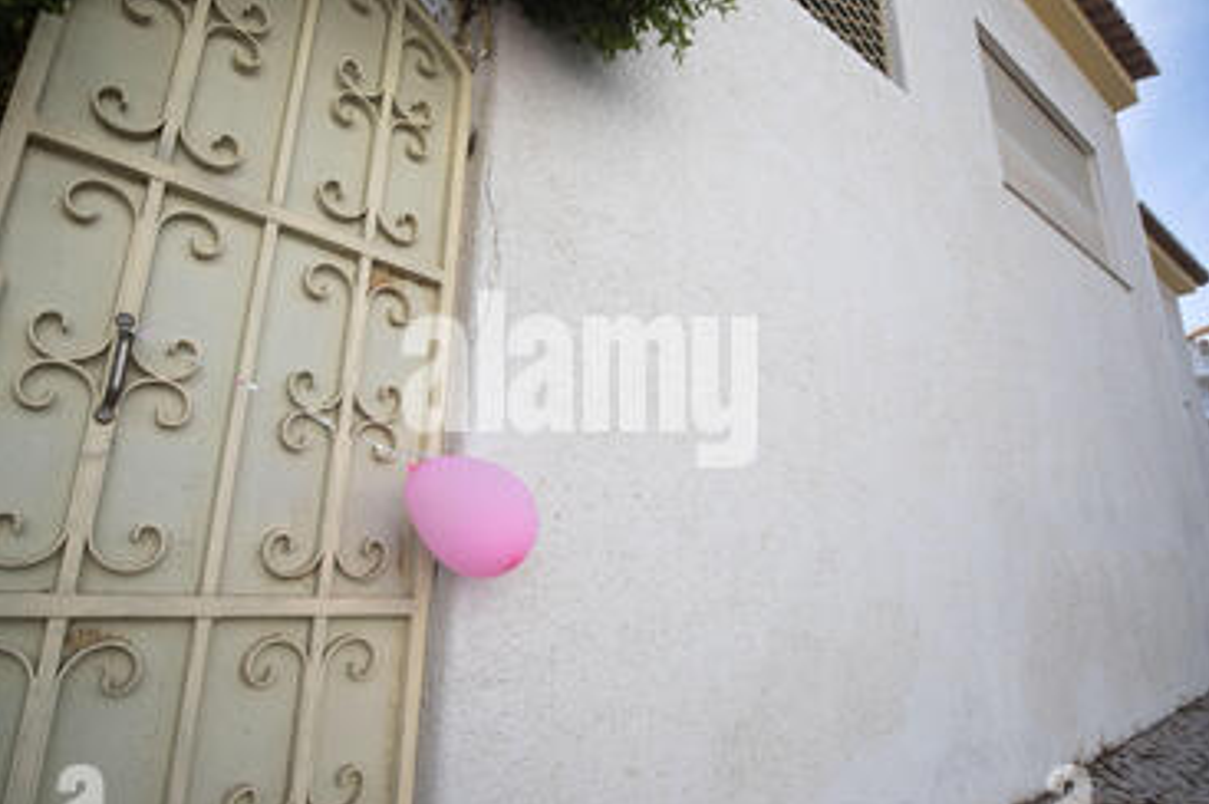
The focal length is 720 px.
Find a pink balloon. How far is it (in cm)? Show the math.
Pixel: (472, 515)
Edge pixels: (410, 469), (525, 555)
Size in pixels = √((525 − 410)² + (555 − 469)²) = 144 px
Physical size ≈ 20.5 cm
Depth = focal length × physical size ÷ size in pixels = 720 × 20.5 ÷ 144 = 102.5 cm
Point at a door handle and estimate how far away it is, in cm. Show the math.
Pixel: (116, 367)
Edge pixels: (103, 423), (130, 314)
Size in pixels = √((130 − 103)² + (423 − 314)²) = 112 px
Physical size ≈ 15.3 cm
Depth = focal length × physical size ÷ size in pixels = 720 × 15.3 ÷ 112 = 98.4 cm
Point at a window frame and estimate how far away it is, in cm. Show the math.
Pixel: (1039, 176)
Edge pixels: (976, 28), (1128, 288)
Size in pixels = √((1128 − 976)² + (288 − 28)²) = 301 px
Physical size ≈ 126.4 cm
Depth = focal length × physical size ÷ size in pixels = 720 × 126.4 ÷ 301 = 302.4 cm
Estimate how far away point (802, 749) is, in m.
1.377
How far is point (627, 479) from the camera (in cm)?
128.6
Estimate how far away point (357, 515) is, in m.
1.107
